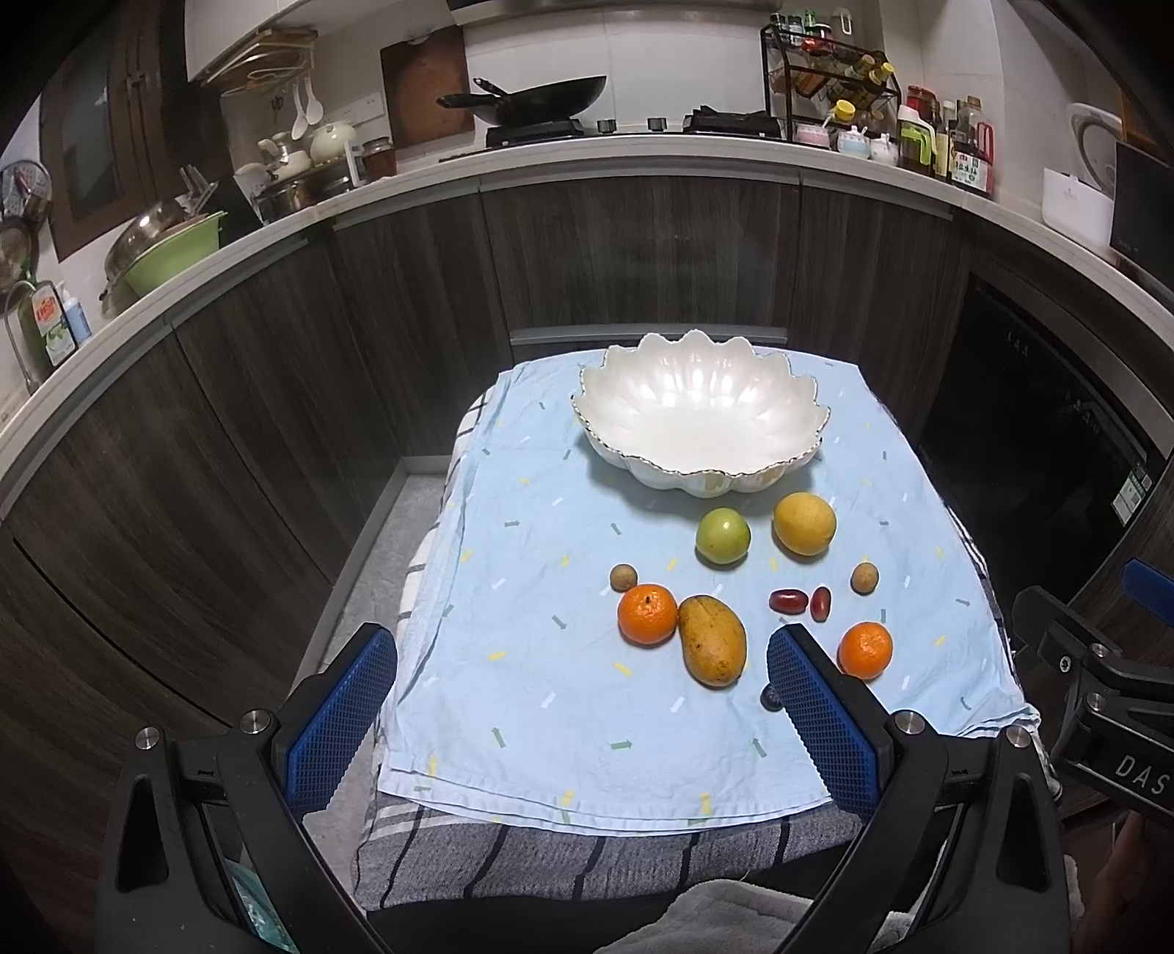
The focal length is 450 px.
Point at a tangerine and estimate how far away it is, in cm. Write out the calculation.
Pixel: (646, 610)
Endpoints: (647, 583), (647, 645)
Size in the image = 645 − 583 = 62 px
Physical size ≈ 4.8 cm
Depth = focal length × physical size / size in the image = 450 × 4.8 / 62 = 34.8 cm
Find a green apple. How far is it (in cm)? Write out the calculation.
Pixel: (723, 534)
Endpoints: (723, 507), (723, 564)
Size in the image = 564 − 507 = 57 px
Physical size ≈ 4.9 cm
Depth = focal length × physical size / size in the image = 450 × 4.9 / 57 = 38.7 cm
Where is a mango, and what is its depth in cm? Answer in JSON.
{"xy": [711, 627], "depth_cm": 31.2}
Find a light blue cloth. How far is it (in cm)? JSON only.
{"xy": [523, 713], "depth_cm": 30.9}
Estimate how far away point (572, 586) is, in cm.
39.0
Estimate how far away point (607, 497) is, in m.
0.463
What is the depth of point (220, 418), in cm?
56.1
